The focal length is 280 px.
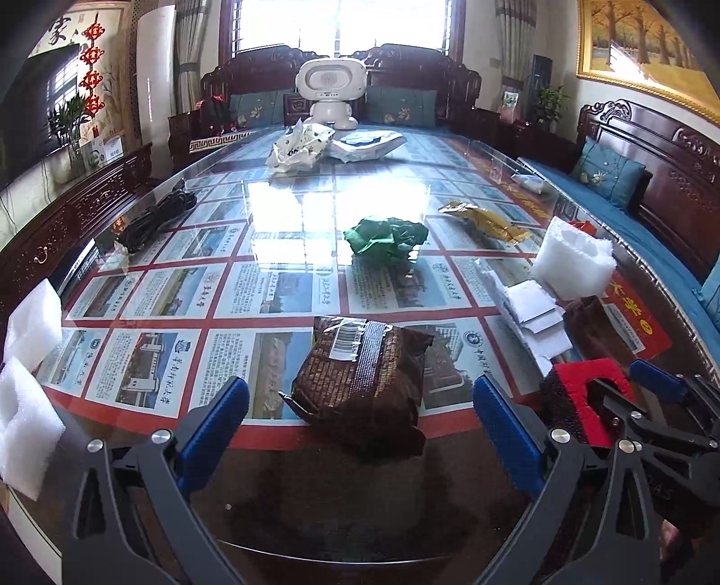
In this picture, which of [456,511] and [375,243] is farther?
[375,243]

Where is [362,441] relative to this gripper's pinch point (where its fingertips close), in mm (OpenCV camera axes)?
(1, 33, -9)

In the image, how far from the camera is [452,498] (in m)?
0.11

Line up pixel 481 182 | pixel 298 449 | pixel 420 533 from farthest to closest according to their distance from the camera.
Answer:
1. pixel 481 182
2. pixel 298 449
3. pixel 420 533

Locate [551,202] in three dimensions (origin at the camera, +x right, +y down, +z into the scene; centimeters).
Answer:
(39.9, -20.7, 45.5)

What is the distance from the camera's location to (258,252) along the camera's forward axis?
0.25 metres

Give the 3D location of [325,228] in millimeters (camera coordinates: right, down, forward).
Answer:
(-39, -78, 289)

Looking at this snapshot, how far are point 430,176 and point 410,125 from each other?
5.213 ft

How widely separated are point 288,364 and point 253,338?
3.3 cm

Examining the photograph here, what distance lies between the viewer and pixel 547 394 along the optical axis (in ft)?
0.45

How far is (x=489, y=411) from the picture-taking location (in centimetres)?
9.3

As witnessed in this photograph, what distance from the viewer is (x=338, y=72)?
2.383 feet

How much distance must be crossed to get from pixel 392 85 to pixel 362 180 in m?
1.87

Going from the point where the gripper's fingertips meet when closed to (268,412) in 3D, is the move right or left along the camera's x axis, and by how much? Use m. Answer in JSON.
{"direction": "left", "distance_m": 0.051}

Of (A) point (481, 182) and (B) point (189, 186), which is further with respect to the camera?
(A) point (481, 182)

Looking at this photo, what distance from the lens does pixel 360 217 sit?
0.31 metres

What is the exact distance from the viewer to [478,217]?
0.953 feet

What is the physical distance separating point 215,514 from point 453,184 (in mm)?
522

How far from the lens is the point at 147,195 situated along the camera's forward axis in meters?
0.40

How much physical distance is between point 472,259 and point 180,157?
2.00m

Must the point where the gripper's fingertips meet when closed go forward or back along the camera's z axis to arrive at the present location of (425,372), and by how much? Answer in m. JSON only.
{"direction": "forward", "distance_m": 0.034}

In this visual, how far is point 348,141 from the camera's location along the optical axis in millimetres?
509

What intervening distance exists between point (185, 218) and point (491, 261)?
0.39m

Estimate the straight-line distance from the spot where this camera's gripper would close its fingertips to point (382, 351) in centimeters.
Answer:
1.6

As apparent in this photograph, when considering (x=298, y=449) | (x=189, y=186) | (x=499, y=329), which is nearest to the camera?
(x=298, y=449)

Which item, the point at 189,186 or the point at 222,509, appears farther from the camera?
the point at 189,186

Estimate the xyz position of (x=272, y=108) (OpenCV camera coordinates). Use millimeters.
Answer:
(-647, -1393, 1578)
